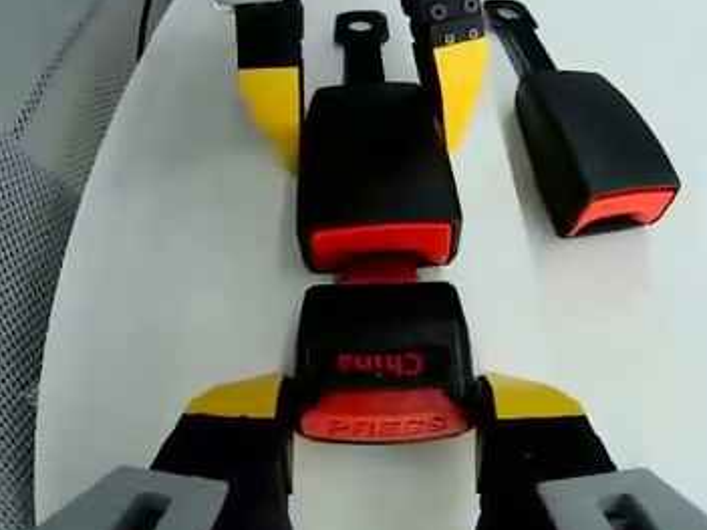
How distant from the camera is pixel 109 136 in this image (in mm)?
185

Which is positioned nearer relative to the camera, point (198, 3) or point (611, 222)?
point (611, 222)

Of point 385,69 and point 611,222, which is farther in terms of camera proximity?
point 385,69

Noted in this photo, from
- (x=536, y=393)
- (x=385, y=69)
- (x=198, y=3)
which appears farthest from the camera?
(x=198, y=3)

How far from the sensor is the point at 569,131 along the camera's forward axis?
0.456 feet

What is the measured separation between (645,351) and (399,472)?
10.0 cm

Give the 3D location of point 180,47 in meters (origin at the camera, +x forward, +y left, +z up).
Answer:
(0.212, 0.103, 0.124)

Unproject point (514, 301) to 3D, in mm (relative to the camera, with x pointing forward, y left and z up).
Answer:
(145, -57, -14)

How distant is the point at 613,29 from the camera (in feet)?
0.703

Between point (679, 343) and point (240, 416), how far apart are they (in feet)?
0.521

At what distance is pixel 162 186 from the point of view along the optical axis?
17.1cm

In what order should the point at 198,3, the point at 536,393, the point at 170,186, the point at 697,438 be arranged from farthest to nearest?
the point at 198,3 → the point at 170,186 → the point at 697,438 → the point at 536,393

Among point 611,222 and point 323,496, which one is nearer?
point 323,496

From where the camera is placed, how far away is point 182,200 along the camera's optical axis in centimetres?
16.7

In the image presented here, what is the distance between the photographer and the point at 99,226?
16.3 centimetres

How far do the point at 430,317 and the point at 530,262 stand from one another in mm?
54

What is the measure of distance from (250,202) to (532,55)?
0.508ft

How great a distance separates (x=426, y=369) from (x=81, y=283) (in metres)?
0.138

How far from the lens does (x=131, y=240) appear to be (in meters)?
0.160

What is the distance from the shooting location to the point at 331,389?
11.3cm

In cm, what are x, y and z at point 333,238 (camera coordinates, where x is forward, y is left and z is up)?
(12.8, 0.6, 0.8)

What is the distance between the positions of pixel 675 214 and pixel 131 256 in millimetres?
238

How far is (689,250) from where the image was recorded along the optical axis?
5.83 inches
